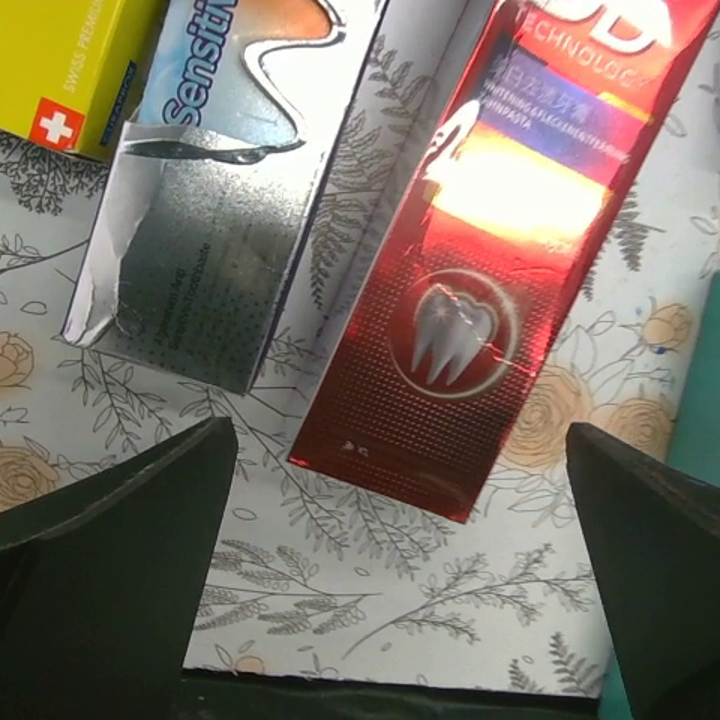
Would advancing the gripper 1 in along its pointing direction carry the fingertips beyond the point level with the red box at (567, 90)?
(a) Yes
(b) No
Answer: (b)
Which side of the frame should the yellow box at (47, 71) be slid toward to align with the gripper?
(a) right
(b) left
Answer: (a)
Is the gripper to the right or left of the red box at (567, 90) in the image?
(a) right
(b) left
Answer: (b)
